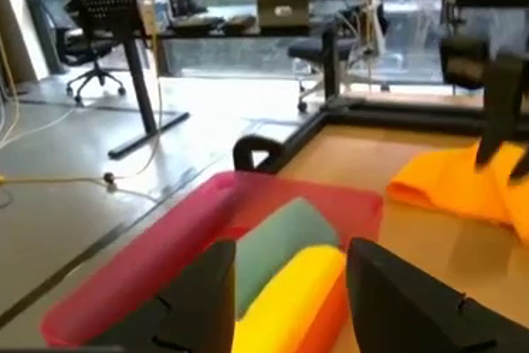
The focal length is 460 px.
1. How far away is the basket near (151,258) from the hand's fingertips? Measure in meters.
roughly 0.340 m
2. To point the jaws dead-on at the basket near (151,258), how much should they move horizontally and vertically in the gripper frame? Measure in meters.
0.107 m to the left / 0.156 m down
